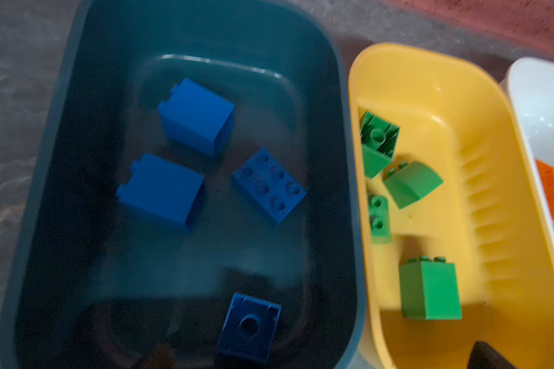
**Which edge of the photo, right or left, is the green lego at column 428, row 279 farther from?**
Left

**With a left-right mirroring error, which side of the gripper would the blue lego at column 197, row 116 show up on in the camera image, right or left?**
Right

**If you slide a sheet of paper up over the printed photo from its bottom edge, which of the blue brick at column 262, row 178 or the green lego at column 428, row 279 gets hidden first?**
The green lego

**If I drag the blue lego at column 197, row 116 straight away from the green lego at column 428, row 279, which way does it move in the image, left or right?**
Left

